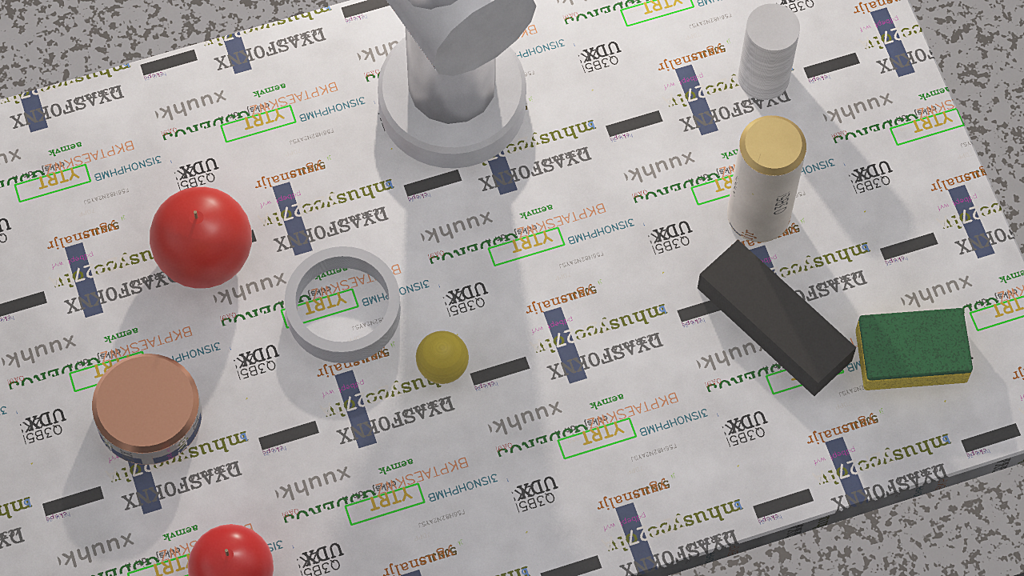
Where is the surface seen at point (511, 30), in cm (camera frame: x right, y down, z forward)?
(0.0, -20.2, 221.6)

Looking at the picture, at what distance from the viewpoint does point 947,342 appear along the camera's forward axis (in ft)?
7.478

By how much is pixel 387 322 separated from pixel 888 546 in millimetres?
1009

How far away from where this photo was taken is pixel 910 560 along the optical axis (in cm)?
310.9

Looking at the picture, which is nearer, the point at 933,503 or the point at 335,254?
the point at 335,254

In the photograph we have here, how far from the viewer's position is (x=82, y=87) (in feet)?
7.866

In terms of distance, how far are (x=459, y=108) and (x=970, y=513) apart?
105.4 centimetres

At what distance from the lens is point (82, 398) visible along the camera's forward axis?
2.283 m

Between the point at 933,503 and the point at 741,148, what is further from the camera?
the point at 933,503

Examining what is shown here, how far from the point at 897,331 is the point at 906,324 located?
0.034ft

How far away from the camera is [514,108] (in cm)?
235.4

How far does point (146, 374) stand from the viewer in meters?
2.254

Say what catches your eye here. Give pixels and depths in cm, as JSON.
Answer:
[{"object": "block", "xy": [776, 318], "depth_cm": 228.6}, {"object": "cylinder", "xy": [768, 51], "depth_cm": 232.2}]

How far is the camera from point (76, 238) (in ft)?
7.679

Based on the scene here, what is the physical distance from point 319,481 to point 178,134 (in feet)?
1.100

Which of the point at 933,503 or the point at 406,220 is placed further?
the point at 933,503

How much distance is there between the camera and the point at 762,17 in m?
2.331

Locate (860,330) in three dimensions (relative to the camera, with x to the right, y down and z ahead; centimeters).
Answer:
(28.2, 3.5, 228.6)
